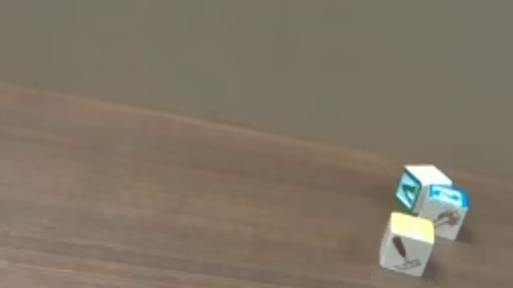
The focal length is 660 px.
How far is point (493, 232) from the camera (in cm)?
54.2
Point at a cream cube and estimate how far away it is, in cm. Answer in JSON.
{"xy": [408, 234], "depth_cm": 45.3}
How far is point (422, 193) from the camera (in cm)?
52.6
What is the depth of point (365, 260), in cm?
47.0
